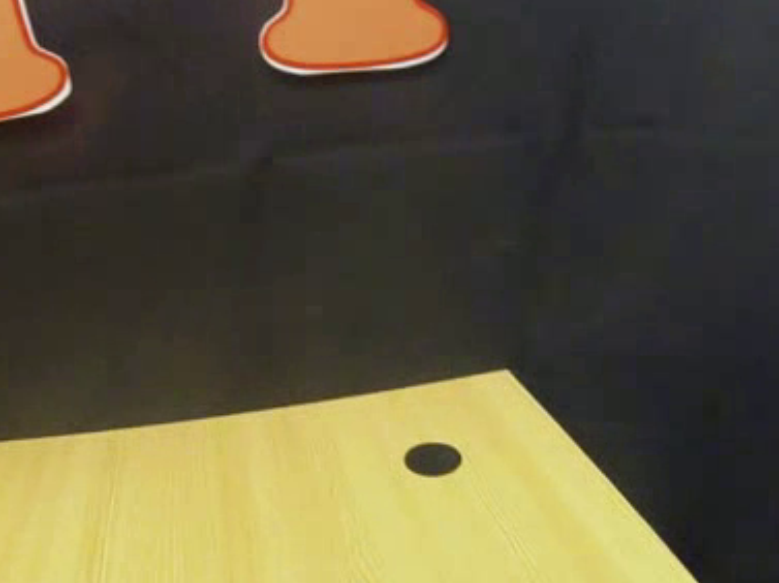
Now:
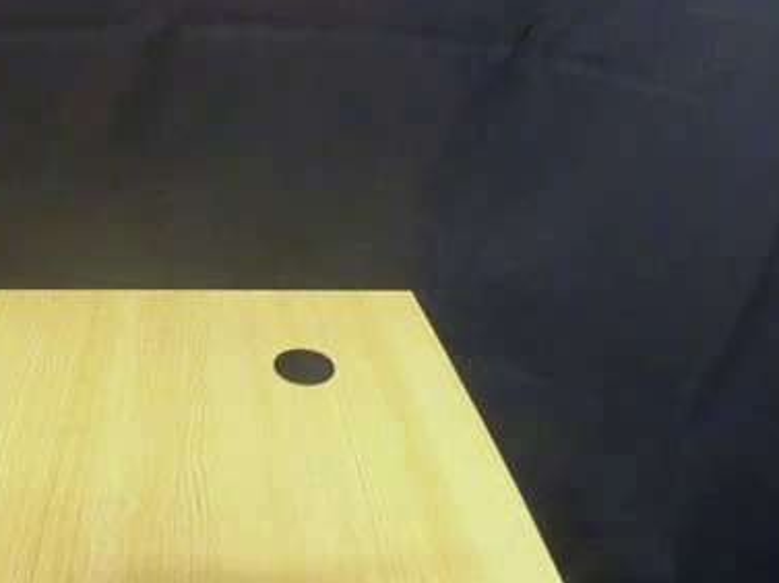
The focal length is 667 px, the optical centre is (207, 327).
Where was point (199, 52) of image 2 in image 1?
[293, 177]
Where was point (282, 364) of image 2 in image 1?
[411, 460]
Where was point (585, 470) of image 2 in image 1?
[694, 503]
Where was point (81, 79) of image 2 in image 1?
[185, 215]
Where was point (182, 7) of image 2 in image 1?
[272, 135]
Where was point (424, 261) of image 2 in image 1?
[518, 340]
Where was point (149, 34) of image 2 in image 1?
[244, 164]
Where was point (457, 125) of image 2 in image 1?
[533, 208]
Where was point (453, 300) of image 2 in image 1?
[549, 371]
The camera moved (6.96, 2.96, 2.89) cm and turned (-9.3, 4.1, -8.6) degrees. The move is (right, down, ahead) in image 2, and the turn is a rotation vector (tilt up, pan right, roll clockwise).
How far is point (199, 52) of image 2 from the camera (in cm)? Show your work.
Match in image 1: (293, 177)
Lens distortion: too large to triangulate
Depth by eye ≈ 50.5 cm
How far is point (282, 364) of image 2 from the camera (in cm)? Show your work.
Match in image 1: (411, 460)
Lens distortion: too large to triangulate
Depth by eye ≈ 57.9 cm
